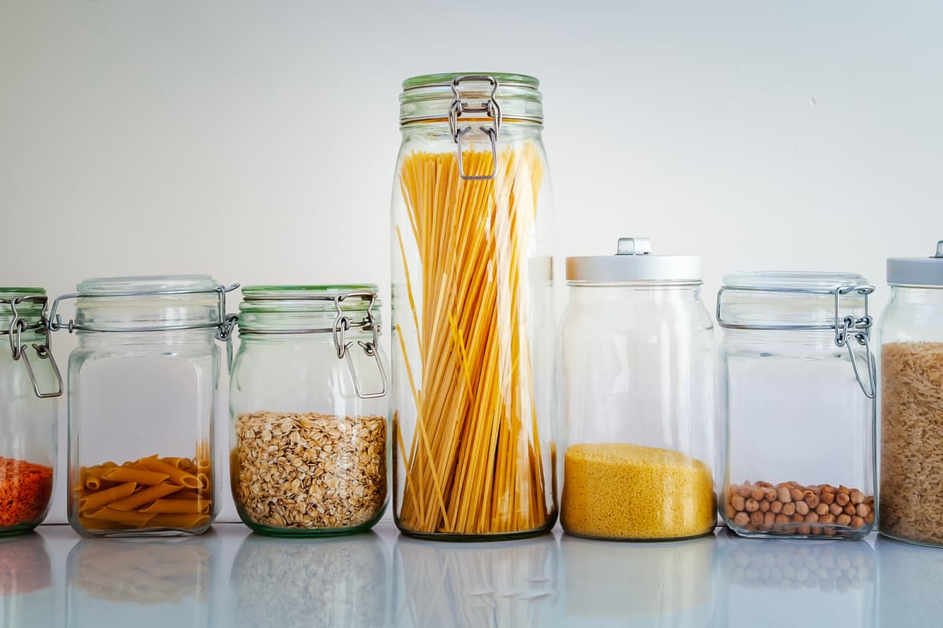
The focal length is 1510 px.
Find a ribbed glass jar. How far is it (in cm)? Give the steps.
Pixel: (471, 311)
Edge pixels: (471, 74), (475, 537)
Apparent span = √((475 - 471)² + (537 - 74)²) = 463 px
Physical span ≈ 30.2 cm
Distance from the camera = focal length · physical span / apparent span = 1510 · 30.2 / 463 = 98.5 cm
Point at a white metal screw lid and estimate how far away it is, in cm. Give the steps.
Pixel: (633, 265)
Edge pixels: (566, 265), (701, 264)
Apparent span = √((701 - 566)² + (265 - 264)²) = 135 px
Physical span ≈ 8.7 cm
Distance from the camera = focal length · physical span / apparent span = 1510 · 8.7 / 135 = 97.3 cm
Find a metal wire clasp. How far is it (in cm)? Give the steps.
Pixel: (365, 345)
Edge pixels: (348, 292), (372, 398)
Apparent span = √((372 - 348)² + (398 - 292)²) = 109 px
Physical span ≈ 7.2 cm
Distance from the camera = focal length · physical span / apparent span = 1510 · 7.2 / 109 = 99.7 cm
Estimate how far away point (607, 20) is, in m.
1.139
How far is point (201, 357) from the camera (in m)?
1.017
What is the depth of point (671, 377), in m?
0.994
